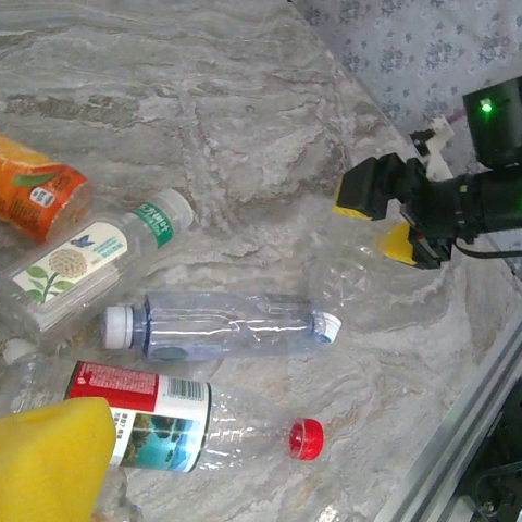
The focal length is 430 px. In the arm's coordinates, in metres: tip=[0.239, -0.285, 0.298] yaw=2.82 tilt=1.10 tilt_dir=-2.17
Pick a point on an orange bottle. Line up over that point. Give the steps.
Orange bottle: at (10, 190)
Spot straight below the gripper: (139, 502)
Error right in the picture ≈ -0.142 m
Error up in the picture ≈ 0.189 m
Picture right, in the arm's axes = (cos(yaw), sin(yaw)) = (cos(2.82), sin(2.82)) = (-0.949, 0.316)
Picture up, in the arm's axes = (-sin(yaw), cos(yaw)) = (-0.316, -0.949)
Move = error right × picture right + error up × picture up = -0.142 × (-0.949, 0.316) + 0.189 × (-0.316, -0.949) = (0.075, -0.224) m
Target = tip + move = (0.239, -0.285) + (0.075, -0.224) = (0.314, -0.509) m
Length of the move = √(0.075² + (-0.224)²) = 0.236 m
Already lined up (within 0.02 m)? 0.236 ≥ 0.02, so no
